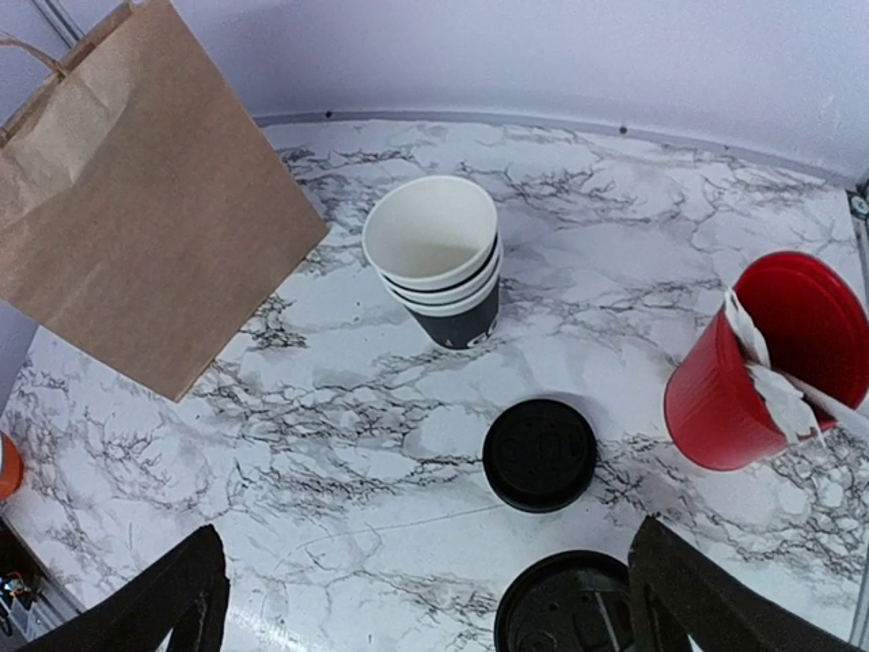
Question: Which way should the camera pan to push the red cup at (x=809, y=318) out of the frame as quickly as possible: left or right?
Answer: Left.

Question: If you faced the camera, which of your ears, left or right, would be nearer to the red cup?
Answer: Left.

